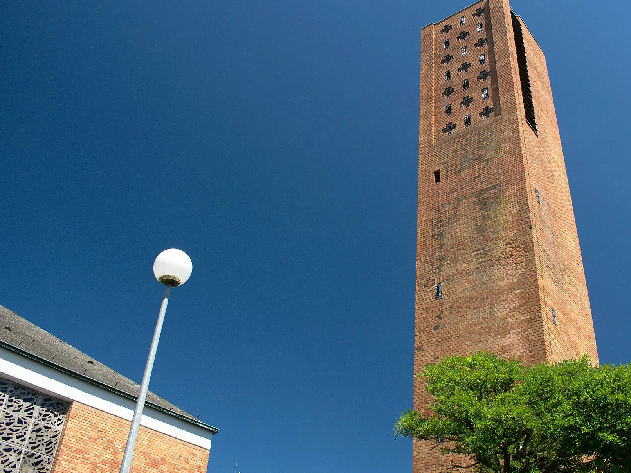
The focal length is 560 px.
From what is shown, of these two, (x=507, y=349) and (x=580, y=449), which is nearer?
(x=580, y=449)

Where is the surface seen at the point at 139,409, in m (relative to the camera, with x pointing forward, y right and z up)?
(7.09, -2.18, -2.16)

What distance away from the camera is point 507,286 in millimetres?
21144

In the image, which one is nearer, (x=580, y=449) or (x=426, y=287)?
(x=580, y=449)

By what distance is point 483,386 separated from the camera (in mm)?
13723

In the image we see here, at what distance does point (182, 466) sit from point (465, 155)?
1848 centimetres

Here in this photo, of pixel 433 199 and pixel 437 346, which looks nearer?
pixel 437 346

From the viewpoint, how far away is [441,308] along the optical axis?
22615 mm

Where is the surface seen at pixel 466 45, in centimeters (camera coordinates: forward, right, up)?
(3211, 892, 1125)

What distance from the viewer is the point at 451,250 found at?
23887mm

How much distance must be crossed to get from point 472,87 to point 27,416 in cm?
2527

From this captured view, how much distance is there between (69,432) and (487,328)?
14.3m

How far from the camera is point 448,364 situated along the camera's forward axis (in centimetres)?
1492

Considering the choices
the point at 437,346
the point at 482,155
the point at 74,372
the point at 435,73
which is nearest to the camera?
the point at 74,372

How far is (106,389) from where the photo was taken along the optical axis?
14881 mm

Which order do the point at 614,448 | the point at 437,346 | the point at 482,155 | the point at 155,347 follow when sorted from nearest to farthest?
the point at 155,347 → the point at 614,448 → the point at 437,346 → the point at 482,155

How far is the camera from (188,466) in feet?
52.3

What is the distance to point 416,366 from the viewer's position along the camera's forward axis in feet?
72.0

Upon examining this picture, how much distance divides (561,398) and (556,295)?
10611 mm

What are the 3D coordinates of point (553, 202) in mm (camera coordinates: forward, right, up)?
(26185, 11477, 1662)

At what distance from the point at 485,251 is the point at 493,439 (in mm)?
11594

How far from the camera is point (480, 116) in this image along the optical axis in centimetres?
2744

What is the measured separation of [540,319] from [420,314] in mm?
5216
